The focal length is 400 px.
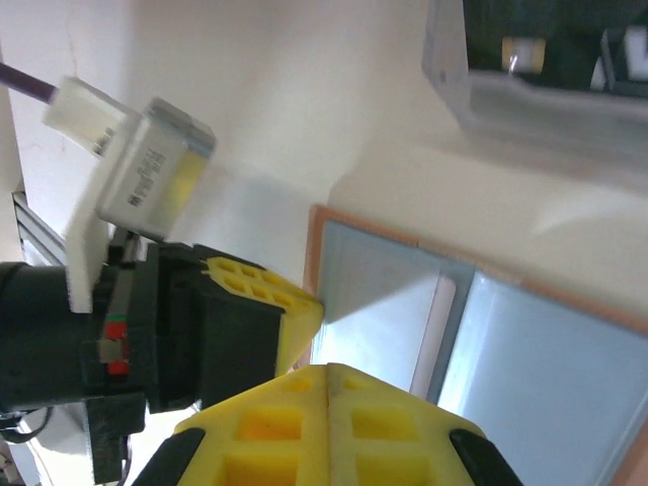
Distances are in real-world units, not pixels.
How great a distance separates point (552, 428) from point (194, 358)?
0.456ft

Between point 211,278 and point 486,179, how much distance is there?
0.12 meters

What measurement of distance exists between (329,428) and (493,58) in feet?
0.34

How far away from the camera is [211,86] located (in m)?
0.23

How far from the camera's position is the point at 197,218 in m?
0.27

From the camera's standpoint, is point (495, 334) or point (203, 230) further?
point (203, 230)

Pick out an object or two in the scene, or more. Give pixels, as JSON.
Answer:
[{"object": "clear box", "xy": [527, 96]}]

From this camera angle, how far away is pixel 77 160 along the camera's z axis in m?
0.38

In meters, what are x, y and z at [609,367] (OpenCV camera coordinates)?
(0.092, 0.040, 0.126)

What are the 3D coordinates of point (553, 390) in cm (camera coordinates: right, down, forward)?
(8.1, 5.2, 13.9)

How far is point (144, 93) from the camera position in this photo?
0.919ft

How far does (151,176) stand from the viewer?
0.13m

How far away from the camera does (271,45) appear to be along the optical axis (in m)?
0.20

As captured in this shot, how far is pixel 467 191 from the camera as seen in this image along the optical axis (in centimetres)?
15.1

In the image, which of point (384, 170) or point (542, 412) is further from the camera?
point (384, 170)

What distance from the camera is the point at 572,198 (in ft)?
0.42

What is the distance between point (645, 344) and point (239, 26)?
21.9cm

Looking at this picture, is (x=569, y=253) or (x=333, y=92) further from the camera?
(x=333, y=92)
